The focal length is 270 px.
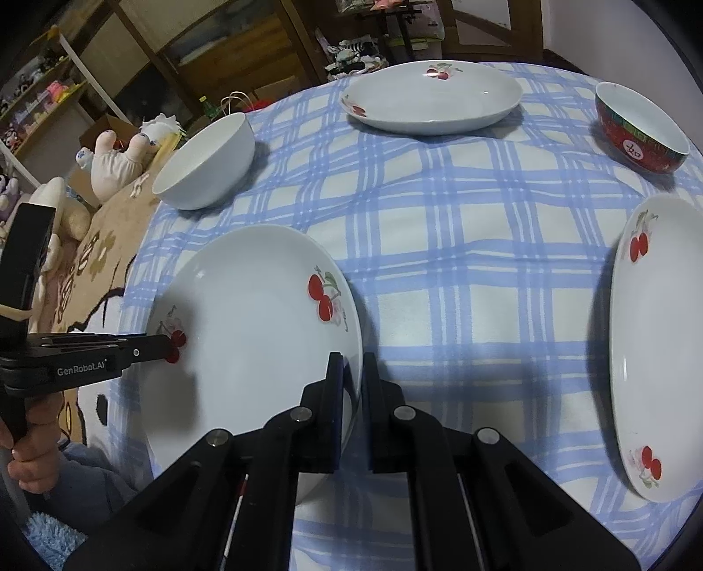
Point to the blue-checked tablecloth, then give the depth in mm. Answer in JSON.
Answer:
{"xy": [483, 264], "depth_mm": 130}

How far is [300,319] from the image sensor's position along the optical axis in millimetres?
155

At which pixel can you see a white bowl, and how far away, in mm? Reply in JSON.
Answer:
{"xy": [207, 163], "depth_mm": 204}

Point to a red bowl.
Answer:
(637, 132)

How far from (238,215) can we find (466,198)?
186 mm

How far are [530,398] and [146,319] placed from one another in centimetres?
30.3

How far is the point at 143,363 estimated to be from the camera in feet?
0.541

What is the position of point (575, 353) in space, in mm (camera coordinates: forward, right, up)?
(99, 113, -32)

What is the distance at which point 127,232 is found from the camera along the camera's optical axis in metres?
0.347

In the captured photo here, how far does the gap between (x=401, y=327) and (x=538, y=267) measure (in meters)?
0.083

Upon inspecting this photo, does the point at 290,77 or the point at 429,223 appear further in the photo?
the point at 290,77

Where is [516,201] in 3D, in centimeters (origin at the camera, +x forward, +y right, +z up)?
(13.6, 10.1, 5.4)

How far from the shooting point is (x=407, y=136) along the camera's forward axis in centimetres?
18.8

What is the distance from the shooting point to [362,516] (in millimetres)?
100

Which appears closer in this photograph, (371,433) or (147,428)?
(371,433)

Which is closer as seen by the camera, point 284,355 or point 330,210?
point 284,355

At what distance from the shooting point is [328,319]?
141 mm

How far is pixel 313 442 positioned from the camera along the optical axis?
7.1cm

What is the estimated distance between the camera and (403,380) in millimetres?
126

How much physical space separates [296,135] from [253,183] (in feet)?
0.238
